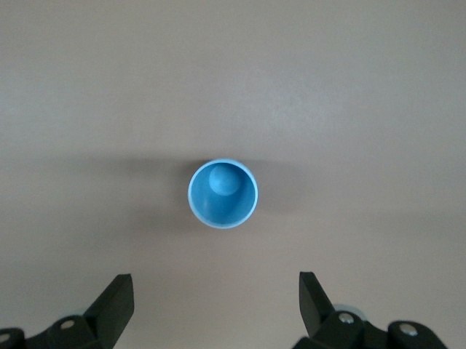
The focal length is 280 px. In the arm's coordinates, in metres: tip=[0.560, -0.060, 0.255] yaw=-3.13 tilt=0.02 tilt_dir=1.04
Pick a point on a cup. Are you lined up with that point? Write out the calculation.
Cup: at (222, 190)
Where the gripper would land: (227, 194)
Offset right in the picture ~ -0.008 m
Offset up in the picture ~ 0.004 m
Picture right, in the arm's axes = (cos(yaw), sin(yaw)) = (cos(-3.13), sin(-3.13)) = (-1.000, -0.012)
Picture up, in the arm's axes = (-sin(yaw), cos(yaw)) = (0.012, -1.000)
Move = offset right * picture right + offset up * picture up = -0.008 * (-1.000, -0.012) + 0.004 * (0.012, -1.000) = (0.008, -0.004) m
New position = tip + move = (0.560, -0.060) + (0.008, -0.004) = (0.568, -0.064) m
Length of the move = sqrt(0.008**2 + (-0.004)**2) = 0.009 m
Lined up (within 0.02 m)? 0.009 < 0.02, so yes
